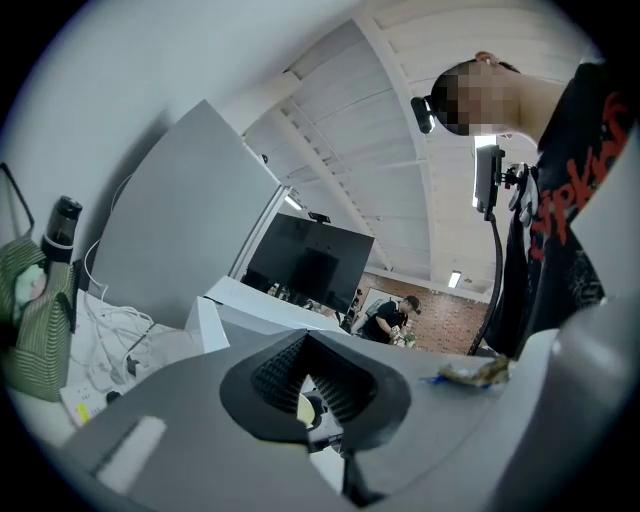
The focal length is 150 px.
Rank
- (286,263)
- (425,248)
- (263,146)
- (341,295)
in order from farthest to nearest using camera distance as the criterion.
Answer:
(425,248) → (263,146) → (286,263) → (341,295)

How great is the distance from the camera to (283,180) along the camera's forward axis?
3.189m

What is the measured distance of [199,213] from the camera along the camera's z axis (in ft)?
1.449

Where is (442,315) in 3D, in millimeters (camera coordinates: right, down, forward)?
(3586, 1817, 3591)

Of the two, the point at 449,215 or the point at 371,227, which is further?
the point at 371,227

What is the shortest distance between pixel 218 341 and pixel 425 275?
206.23 inches

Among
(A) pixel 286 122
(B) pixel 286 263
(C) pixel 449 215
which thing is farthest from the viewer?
(C) pixel 449 215

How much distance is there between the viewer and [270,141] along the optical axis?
86.16 inches

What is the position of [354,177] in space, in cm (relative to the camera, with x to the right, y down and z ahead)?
(54.0, -126.1, 228.6)

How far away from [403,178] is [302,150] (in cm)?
151.3

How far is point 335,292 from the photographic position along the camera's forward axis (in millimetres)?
1232

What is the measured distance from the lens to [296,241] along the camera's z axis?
1477 millimetres

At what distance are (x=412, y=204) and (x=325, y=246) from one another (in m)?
1.842

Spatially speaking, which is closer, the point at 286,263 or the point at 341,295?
the point at 341,295

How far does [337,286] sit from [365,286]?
13.026 ft

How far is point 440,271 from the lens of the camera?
371.0cm

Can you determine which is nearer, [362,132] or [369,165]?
[362,132]

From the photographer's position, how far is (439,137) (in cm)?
108.6

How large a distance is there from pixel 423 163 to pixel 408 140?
1.041 feet

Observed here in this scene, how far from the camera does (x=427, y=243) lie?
291.3 centimetres

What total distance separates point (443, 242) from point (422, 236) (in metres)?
0.455

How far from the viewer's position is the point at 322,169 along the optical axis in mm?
2259

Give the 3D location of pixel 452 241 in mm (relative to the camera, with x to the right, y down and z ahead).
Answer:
(2565, -252, 2408)
